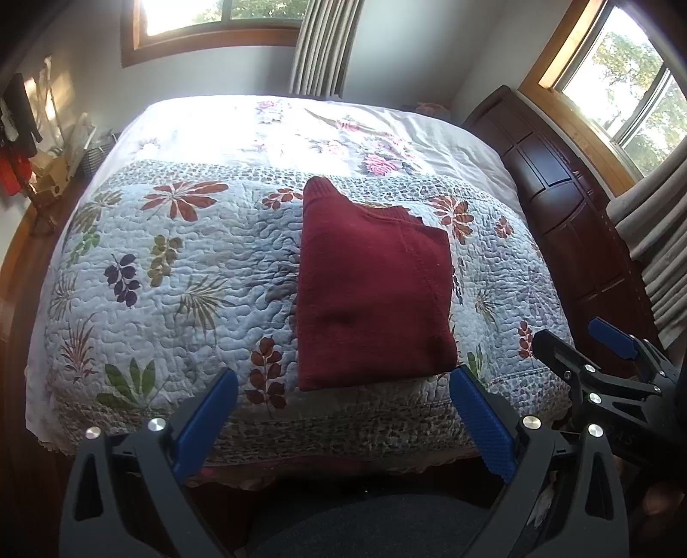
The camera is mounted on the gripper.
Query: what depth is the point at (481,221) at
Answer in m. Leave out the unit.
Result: 0.637
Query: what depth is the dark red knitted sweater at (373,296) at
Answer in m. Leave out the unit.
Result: 0.342
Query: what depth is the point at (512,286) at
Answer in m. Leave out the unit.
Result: 0.587
